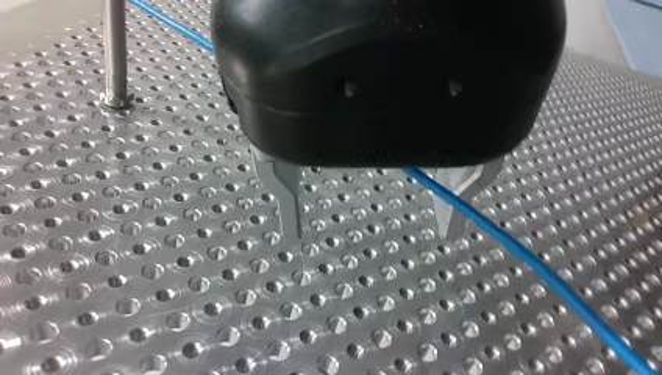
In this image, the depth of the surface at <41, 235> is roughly 20.1 cm.
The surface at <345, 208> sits 26.6 cm from the camera.
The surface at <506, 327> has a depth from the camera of 22.4 cm.
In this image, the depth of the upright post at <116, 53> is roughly 27.2 cm.
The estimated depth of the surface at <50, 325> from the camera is 17.0 cm.
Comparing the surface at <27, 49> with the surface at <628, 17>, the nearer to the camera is the surface at <27, 49>.
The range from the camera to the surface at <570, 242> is 29.5 cm.
